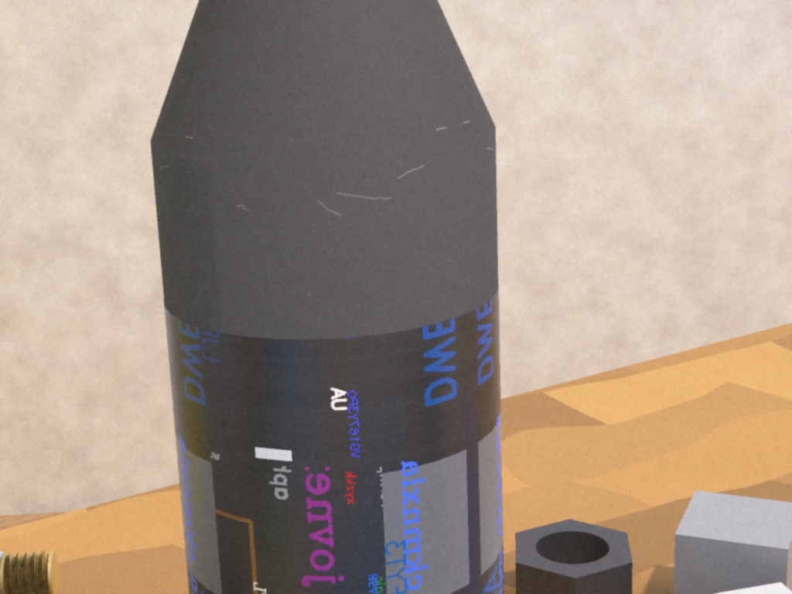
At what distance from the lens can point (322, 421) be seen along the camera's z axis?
0.957ft

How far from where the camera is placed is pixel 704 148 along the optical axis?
2.57m

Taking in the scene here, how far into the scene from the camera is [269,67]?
0.920ft

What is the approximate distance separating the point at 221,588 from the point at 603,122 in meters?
2.31

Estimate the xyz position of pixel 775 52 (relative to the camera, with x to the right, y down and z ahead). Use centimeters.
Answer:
(67.9, -43.7, 253.2)

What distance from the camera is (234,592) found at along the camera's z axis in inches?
12.26

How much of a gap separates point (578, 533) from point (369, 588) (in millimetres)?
200

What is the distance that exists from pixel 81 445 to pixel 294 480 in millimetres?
2447

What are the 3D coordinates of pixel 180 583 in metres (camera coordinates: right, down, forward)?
(-0.077, 0.103, 0.507)

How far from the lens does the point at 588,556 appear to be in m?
0.49

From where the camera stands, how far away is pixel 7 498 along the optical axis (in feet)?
8.81

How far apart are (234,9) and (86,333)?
238.3cm

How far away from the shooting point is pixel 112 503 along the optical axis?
576 mm

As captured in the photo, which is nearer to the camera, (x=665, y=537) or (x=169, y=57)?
(x=665, y=537)

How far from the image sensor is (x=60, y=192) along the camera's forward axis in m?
2.53

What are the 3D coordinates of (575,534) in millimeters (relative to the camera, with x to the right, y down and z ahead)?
(62, 82, 491)

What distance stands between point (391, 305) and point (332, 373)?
1.8 centimetres

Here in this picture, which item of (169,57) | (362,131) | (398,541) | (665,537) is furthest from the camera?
(169,57)

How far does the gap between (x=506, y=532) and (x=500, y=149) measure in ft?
6.73

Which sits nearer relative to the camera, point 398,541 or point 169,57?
point 398,541

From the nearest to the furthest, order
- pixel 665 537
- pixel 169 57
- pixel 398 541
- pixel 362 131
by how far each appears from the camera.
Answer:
pixel 362 131
pixel 398 541
pixel 665 537
pixel 169 57

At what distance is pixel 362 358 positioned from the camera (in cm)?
28.9
